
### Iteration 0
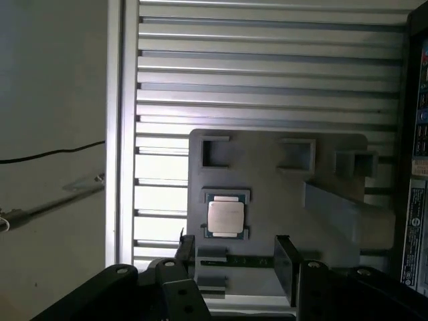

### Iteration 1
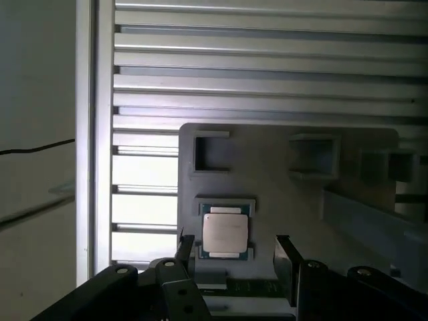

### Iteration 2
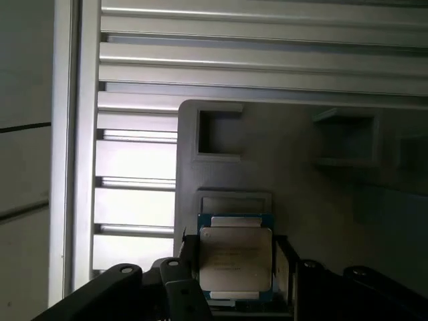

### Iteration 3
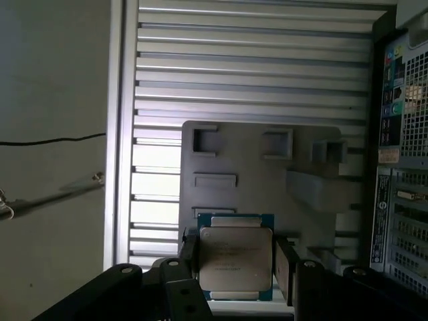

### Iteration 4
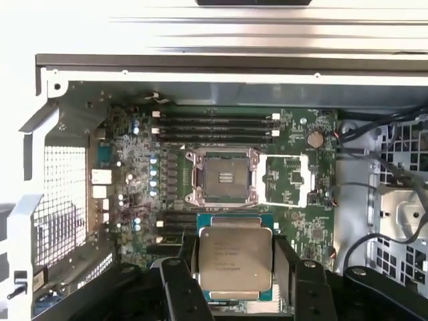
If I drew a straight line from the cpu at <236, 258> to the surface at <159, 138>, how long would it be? approx. 22 cm
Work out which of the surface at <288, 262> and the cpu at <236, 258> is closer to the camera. the surface at <288, 262>
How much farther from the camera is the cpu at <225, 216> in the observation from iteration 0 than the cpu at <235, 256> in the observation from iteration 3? 16 cm
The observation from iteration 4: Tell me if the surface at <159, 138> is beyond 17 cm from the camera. yes
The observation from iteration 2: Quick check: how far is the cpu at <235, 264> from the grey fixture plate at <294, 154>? approx. 10 cm
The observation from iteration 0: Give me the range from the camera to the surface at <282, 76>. approx. 32 cm
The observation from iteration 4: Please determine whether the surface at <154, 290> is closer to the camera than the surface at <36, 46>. yes
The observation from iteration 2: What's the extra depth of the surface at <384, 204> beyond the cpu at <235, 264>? approx. 5 cm
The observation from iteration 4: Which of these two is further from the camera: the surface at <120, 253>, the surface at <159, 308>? the surface at <120, 253>
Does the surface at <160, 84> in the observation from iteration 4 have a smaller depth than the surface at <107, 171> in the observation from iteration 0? yes
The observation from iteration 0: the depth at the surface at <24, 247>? approx. 121 cm
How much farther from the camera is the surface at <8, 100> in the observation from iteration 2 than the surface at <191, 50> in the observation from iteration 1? 78 cm
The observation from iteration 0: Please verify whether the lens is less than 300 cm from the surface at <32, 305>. yes
